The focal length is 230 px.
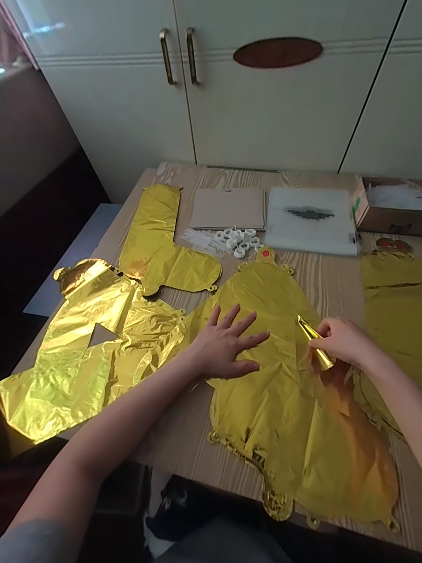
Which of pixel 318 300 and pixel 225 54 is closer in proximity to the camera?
pixel 318 300

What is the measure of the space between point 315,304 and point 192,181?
1.754ft

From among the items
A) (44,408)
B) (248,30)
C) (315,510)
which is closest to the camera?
(315,510)

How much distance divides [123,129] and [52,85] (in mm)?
413

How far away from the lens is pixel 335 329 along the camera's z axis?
37.3 cm

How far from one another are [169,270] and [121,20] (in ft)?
6.49

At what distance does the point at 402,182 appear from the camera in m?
0.56

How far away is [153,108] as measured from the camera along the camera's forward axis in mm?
1261

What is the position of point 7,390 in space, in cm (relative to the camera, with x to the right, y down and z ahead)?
(-36.5, 19.5, 40.5)

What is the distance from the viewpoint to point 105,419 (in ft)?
1.07

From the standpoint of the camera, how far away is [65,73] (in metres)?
0.80

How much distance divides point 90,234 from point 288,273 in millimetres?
601

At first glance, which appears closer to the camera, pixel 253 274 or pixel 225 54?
pixel 253 274

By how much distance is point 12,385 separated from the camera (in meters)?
0.41

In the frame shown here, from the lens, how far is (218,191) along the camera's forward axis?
2.298ft

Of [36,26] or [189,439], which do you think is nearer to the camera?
[189,439]

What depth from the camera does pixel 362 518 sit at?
286 mm

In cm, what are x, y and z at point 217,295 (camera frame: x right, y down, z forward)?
(1.5, 3.1, 49.1)

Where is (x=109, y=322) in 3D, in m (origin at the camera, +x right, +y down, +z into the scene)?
(-0.215, 0.086, 0.477)

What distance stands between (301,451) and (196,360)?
7.87 inches

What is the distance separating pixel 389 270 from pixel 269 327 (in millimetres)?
307

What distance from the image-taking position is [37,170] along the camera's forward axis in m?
0.95

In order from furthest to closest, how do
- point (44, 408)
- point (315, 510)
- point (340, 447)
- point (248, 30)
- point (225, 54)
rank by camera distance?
point (248, 30), point (225, 54), point (44, 408), point (340, 447), point (315, 510)
